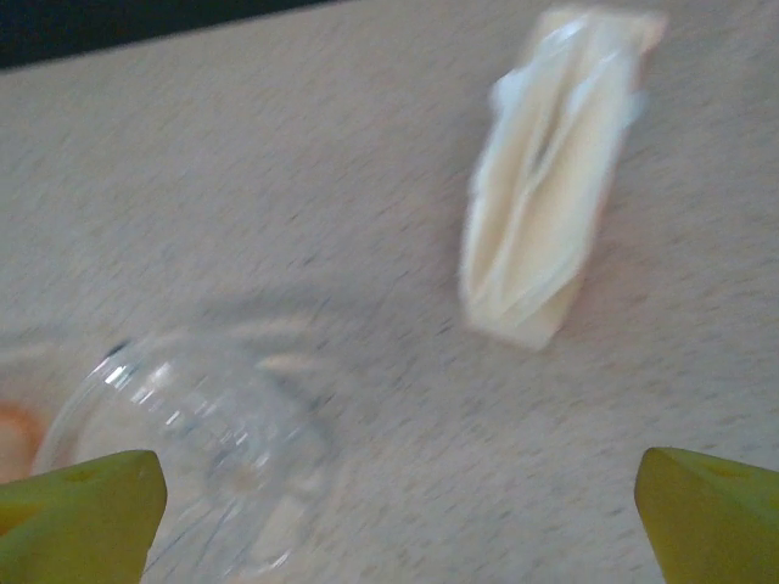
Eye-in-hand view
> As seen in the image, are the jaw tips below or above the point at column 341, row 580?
Above
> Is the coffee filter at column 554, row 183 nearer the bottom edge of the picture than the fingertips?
No
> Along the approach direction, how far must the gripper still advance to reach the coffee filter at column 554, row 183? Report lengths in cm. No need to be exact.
14cm
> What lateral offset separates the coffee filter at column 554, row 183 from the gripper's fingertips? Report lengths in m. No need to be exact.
Right 0.07m
